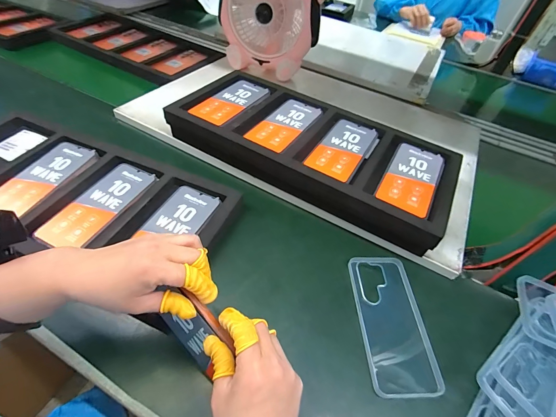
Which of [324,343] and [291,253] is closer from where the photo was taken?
[324,343]

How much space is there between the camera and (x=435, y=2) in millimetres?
1316

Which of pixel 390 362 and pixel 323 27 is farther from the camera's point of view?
pixel 323 27

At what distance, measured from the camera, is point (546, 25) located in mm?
1529

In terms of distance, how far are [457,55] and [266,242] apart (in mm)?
1249

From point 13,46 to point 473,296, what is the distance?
4.015ft

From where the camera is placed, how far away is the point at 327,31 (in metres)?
1.03

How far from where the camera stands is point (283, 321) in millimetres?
369

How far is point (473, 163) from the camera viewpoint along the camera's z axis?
0.60 m

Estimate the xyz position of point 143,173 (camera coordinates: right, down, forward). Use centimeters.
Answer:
(-22.7, -5.9, 48.8)

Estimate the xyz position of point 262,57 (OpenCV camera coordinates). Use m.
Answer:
(-0.041, -0.397, 0.762)

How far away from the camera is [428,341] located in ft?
1.19

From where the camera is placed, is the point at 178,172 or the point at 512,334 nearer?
the point at 512,334

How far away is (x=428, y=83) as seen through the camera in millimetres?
848

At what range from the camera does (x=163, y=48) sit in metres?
0.86

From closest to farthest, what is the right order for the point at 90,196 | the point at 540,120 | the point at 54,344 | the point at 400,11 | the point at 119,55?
the point at 54,344 → the point at 90,196 → the point at 119,55 → the point at 540,120 → the point at 400,11

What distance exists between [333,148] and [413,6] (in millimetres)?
1181

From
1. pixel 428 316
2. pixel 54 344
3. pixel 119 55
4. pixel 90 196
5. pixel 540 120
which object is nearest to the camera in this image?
pixel 54 344

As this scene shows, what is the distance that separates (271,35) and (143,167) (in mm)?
538

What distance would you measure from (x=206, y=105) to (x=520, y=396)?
608 mm

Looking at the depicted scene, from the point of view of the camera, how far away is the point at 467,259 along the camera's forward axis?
0.44m

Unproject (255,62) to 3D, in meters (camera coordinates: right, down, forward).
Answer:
(-0.060, -0.396, 0.787)

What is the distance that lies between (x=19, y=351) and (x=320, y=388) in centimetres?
83.5
